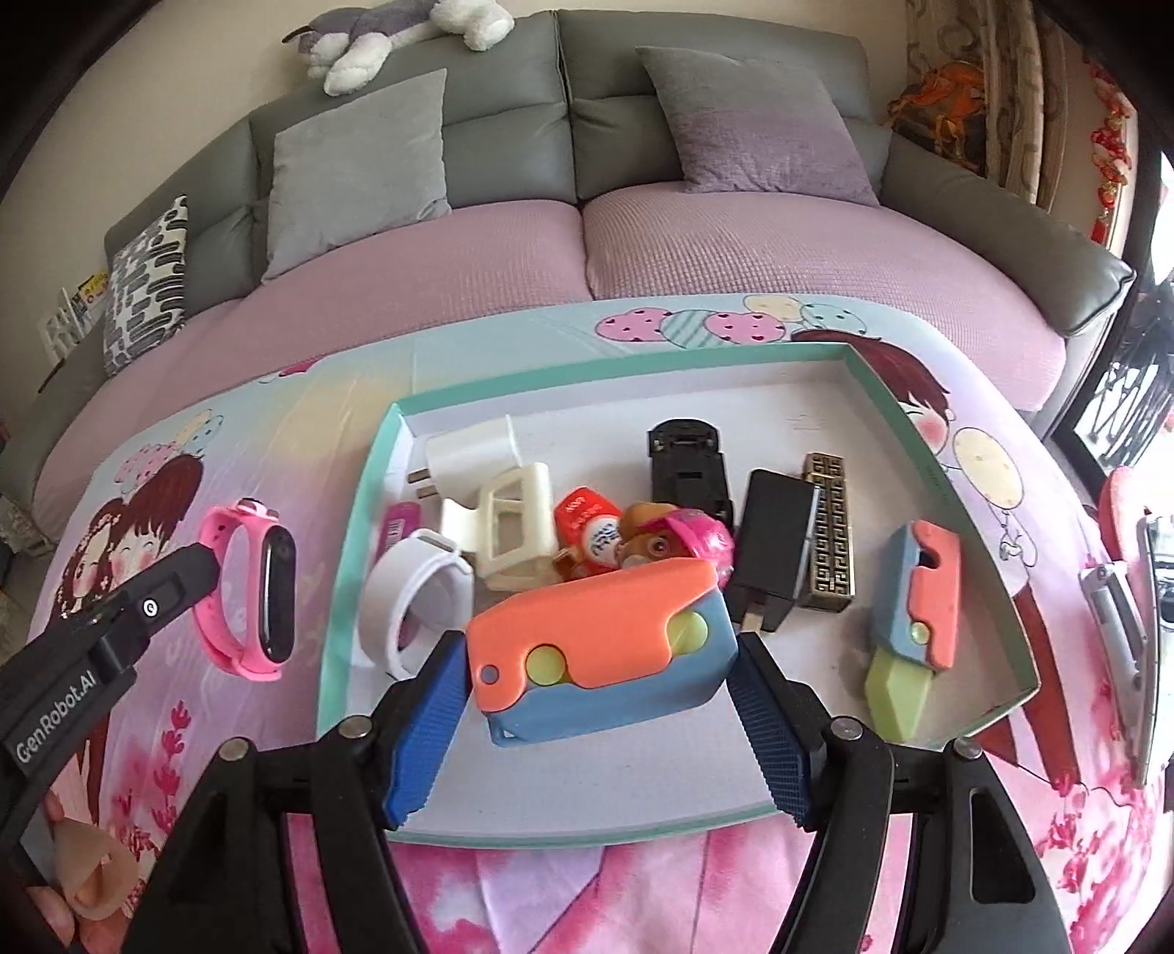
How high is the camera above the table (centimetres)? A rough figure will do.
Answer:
approx. 18 cm
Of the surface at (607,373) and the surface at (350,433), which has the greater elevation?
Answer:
the surface at (607,373)
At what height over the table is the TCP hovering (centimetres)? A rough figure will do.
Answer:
approx. 5 cm
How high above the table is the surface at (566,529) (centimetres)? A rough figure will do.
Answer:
approx. 2 cm
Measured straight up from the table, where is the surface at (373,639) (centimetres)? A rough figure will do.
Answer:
approx. 4 cm
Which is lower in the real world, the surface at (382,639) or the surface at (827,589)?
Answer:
the surface at (827,589)
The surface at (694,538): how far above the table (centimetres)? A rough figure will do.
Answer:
approx. 6 cm
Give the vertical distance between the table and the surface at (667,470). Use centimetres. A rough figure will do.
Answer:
approx. 3 cm
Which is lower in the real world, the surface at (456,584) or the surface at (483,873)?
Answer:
the surface at (483,873)
